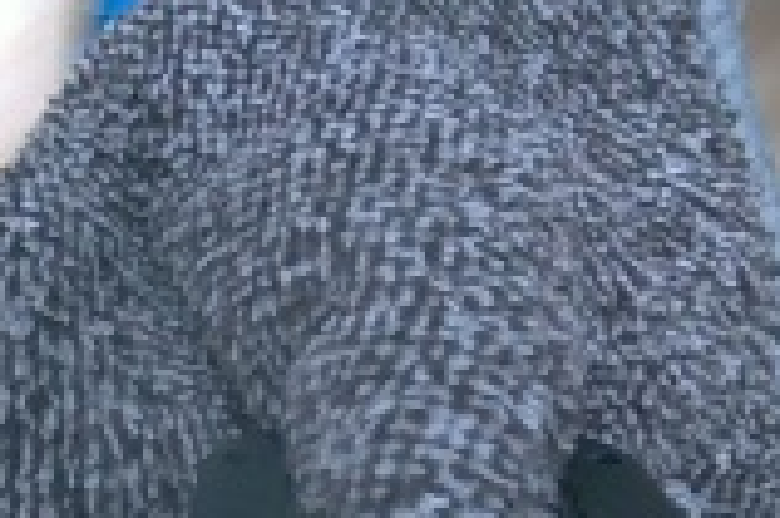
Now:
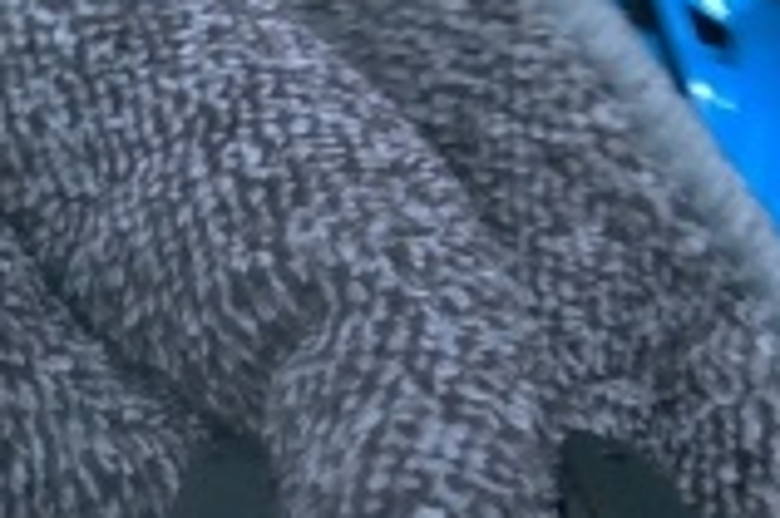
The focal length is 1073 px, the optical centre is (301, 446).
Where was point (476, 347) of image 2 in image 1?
moved
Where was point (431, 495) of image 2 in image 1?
moved
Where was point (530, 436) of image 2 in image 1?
moved
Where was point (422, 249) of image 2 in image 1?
moved
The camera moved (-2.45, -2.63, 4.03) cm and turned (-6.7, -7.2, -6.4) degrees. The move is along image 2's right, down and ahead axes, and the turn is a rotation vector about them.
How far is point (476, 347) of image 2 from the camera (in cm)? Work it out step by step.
In image 1: it moved, so can't triangulate
Estimated depth ~ 8.7 cm
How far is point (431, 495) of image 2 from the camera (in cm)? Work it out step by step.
In image 1: it moved, so can't triangulate
Estimated depth ~ 8.0 cm
